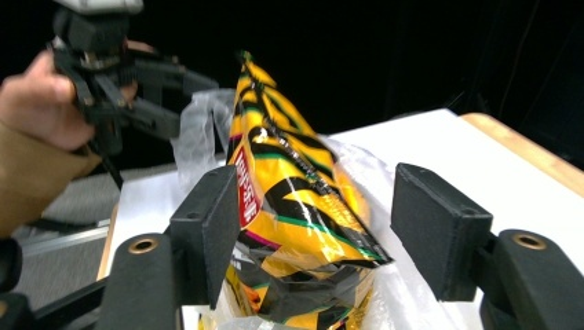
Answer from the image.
Given pixel x=415, y=90 and the chip bag located at x=288, y=200, return the one farther from the camera. Return JSON. Answer: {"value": "pixel x=415, y=90"}
Looking at this photo, is pixel x=99, y=175 or pixel x=70, y=48 farther from where the picture was taken? Return JSON. Answer: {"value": "pixel x=99, y=175"}
What depth would a depth sensor at the camera report for pixel x=50, y=299 (mm)? Return JSON. Answer: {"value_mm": 1015}
Please report the distance between the lens and pixel x=474, y=52. Answer in mm. Return JSON. Answer: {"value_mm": 1196}
